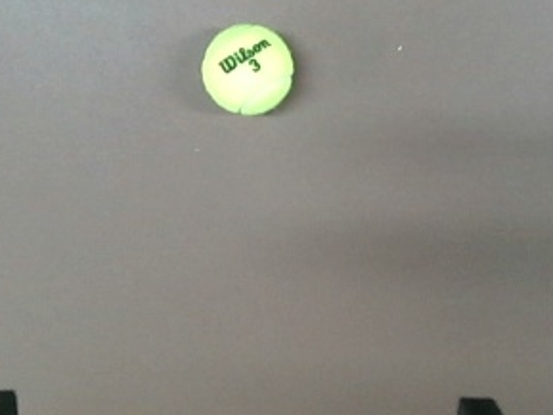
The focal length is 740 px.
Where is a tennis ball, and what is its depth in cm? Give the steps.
Location: (247, 64)
Edge pixels: (216, 37), (280, 101)
Apparent size = √((280 − 216)² + (101 − 37)²) = 91 px
True size ≈ 6.6 cm
Depth = focal length × true size ÷ apparent size = 740 × 6.6 ÷ 91 = 53.7 cm
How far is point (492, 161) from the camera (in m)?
0.612
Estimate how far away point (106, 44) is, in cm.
59.5
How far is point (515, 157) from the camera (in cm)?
61.2
